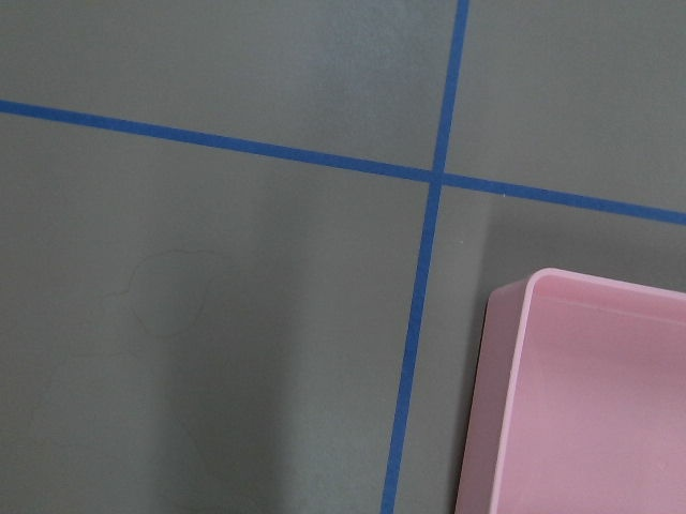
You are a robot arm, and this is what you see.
The z-distance from the camera to the point at <525, 339> is 40 centimeters.
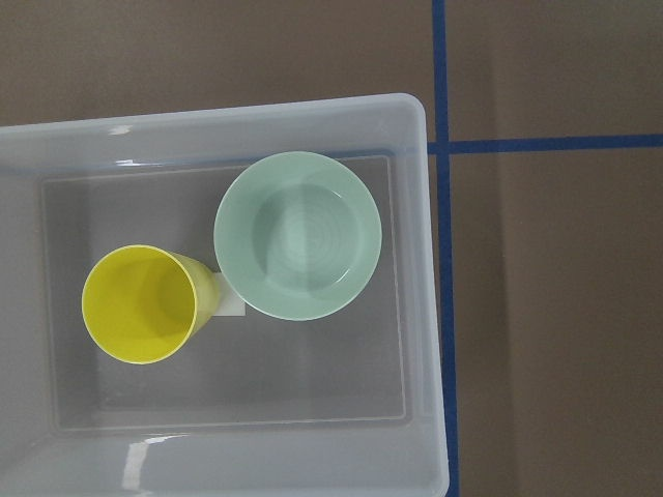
The z-distance from the camera to the point at <501, 183> is 38 centimeters.
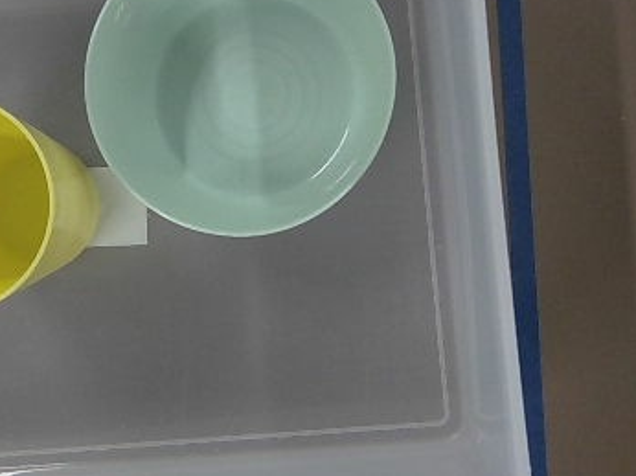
The z-distance from the camera to the point at <561, 315> is 36 centimeters.
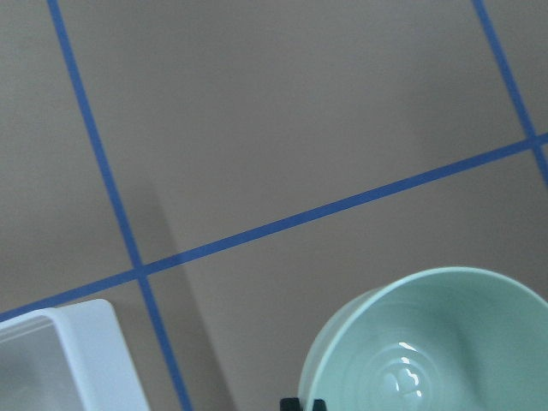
The z-distance from the camera to the point at <360, 161> is 38 centimeters.
